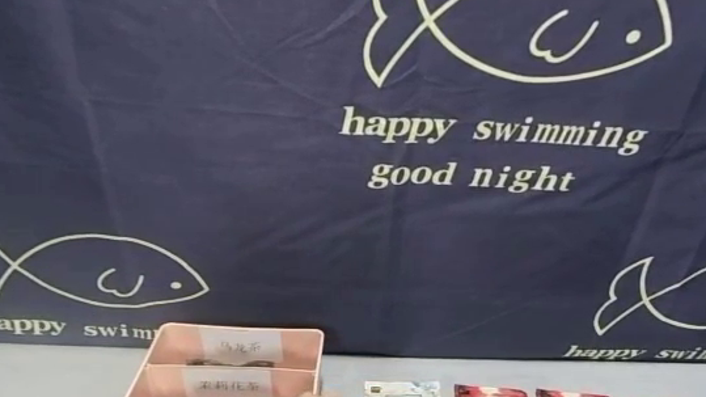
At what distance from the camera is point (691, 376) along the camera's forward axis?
0.651 m

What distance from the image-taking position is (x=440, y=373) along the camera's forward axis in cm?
64.4

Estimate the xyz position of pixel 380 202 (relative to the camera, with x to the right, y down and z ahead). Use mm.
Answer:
(25, 5, 553)

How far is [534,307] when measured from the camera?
2.028 feet

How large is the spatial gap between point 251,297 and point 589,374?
382 mm

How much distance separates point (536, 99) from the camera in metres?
0.511

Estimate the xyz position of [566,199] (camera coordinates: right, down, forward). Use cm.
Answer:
(19.4, 0.1, 55.4)

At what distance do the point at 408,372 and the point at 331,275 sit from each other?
15.8 centimetres

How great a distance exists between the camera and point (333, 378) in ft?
2.085

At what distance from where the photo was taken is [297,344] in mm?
595

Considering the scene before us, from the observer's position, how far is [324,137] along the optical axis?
0.518 m

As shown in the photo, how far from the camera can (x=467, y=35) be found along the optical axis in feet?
1.597

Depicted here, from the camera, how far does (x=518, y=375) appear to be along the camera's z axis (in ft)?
2.118

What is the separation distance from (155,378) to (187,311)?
0.311 feet

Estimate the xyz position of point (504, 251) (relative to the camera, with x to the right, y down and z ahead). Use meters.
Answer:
(0.144, 0.056, 0.579)
